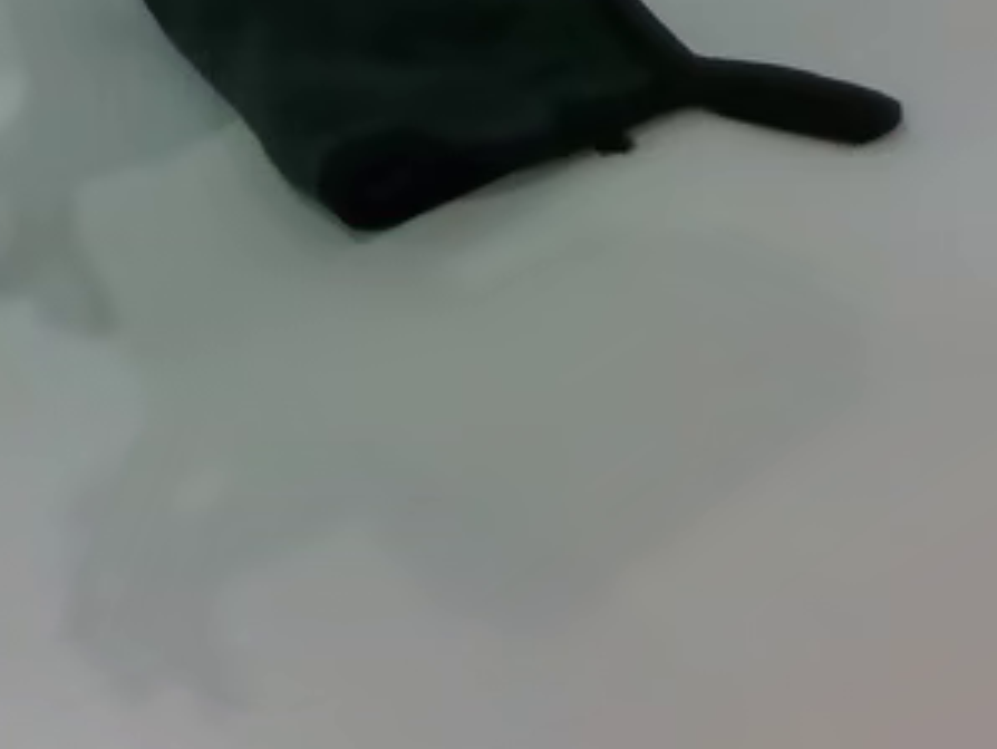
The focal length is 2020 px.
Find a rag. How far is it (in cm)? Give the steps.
Location: (416, 41)
Endpoints: (163, 27), (870, 141)
Apparent size = sqrt((870 - 163)^2 + (141 - 27)^2) = 716 px
Physical size: about 15.9 cm
Depth = focal length * physical size / apparent size = 2020 * 15.9 / 716 = 44.9 cm
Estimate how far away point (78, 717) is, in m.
0.35
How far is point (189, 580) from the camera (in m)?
0.37
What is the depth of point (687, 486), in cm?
36.6
